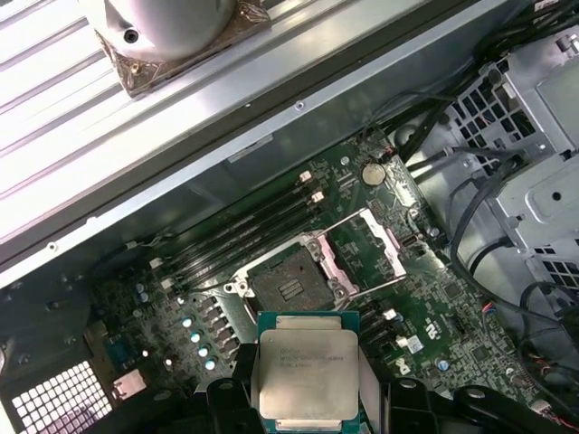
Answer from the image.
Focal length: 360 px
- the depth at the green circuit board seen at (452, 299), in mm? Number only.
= 312
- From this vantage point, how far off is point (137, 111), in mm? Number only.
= 356
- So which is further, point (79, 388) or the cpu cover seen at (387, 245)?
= cpu cover seen at (387, 245)
